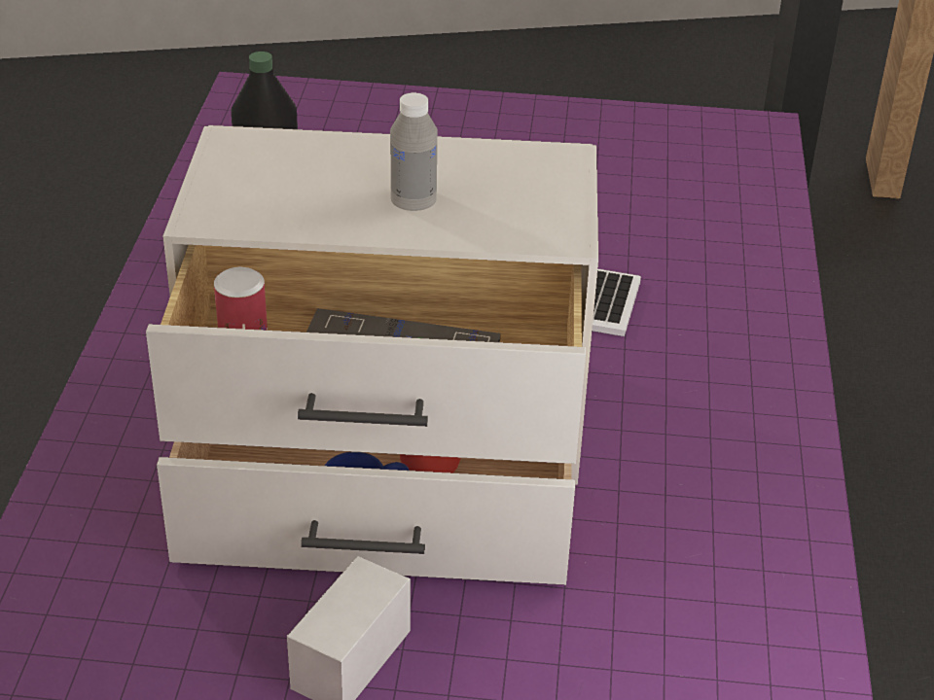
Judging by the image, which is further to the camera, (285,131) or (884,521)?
(884,521)

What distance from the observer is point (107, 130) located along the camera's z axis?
370.5 cm

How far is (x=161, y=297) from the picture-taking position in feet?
7.016

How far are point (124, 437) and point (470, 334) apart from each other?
1.501 ft

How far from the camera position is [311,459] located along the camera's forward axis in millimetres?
1868

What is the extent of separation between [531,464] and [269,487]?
361mm

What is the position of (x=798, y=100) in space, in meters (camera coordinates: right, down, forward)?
(0.656, -0.494, 3.084)

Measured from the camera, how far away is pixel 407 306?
1821 millimetres

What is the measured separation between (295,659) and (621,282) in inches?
32.16

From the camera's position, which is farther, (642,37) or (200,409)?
(642,37)

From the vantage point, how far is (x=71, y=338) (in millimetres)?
3068

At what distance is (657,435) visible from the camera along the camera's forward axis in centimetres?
193.7

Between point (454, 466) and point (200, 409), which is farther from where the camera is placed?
point (454, 466)

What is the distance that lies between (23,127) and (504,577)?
7.883ft

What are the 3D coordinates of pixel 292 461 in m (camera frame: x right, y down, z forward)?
(-0.209, 0.133, 1.865)

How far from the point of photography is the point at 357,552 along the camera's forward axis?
1705 millimetres

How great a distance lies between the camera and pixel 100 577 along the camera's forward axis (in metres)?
1.725
